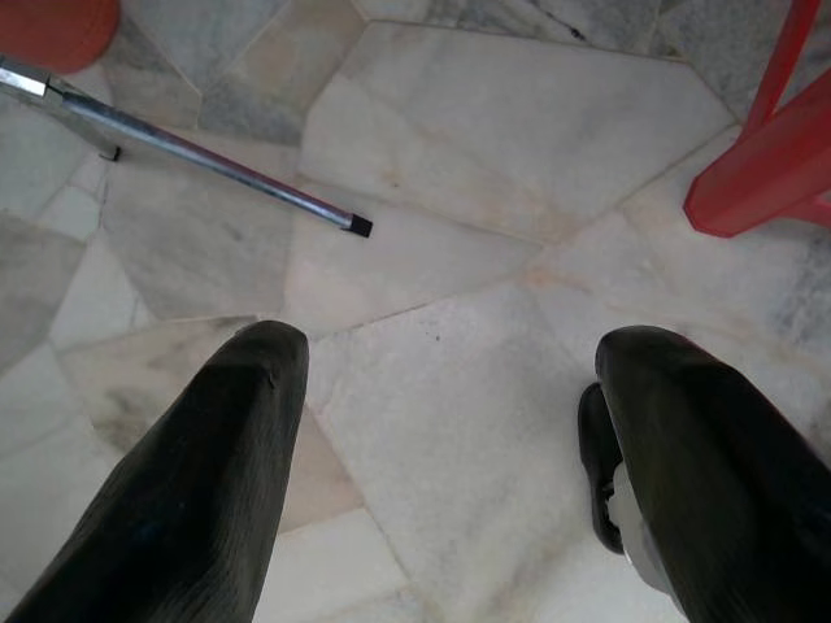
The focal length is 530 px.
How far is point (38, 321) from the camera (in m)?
0.808
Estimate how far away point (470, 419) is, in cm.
66.2
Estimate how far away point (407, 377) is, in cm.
68.0
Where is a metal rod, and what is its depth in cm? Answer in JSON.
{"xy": [91, 109], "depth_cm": 46.6}
